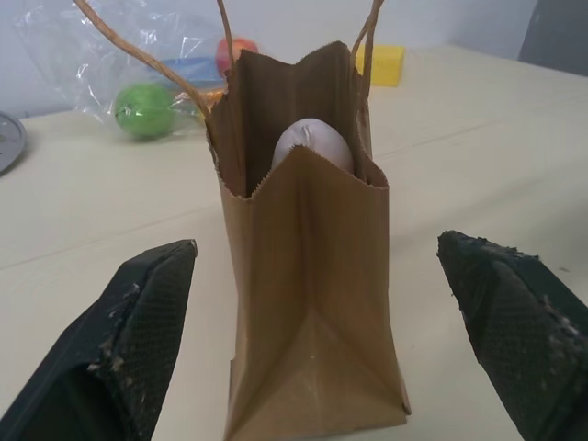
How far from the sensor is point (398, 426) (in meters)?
0.190

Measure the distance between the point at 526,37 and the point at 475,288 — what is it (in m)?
1.211

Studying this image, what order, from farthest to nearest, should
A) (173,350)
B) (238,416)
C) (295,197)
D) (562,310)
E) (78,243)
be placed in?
(78,243) > (238,416) > (295,197) > (173,350) > (562,310)

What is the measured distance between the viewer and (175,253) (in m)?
0.087

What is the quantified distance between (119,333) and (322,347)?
138mm

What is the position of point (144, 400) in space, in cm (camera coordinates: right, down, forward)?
(-2.8, 3.4, 6.8)

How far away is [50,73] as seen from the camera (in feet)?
1.495

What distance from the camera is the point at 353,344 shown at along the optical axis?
0.177 metres

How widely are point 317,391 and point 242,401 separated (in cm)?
4.0

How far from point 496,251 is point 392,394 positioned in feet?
0.463

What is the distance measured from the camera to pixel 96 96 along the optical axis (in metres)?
0.461

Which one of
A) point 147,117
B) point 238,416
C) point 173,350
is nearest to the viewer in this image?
point 173,350

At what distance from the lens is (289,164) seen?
0.399 ft

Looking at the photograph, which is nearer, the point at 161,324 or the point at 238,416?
the point at 161,324

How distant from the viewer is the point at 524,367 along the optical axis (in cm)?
6.8

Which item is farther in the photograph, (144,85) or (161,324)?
(144,85)

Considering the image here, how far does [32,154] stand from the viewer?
46.9 cm

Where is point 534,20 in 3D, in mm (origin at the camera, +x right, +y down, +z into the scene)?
(644, -541, 969)

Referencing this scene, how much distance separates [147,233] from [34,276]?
94mm

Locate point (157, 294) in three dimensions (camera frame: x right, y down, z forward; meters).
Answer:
(-0.027, 0.015, 0.073)

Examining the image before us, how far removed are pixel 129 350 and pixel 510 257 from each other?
0.076 meters

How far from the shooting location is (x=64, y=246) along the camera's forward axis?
32.7 cm

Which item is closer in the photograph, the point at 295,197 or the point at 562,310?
the point at 562,310
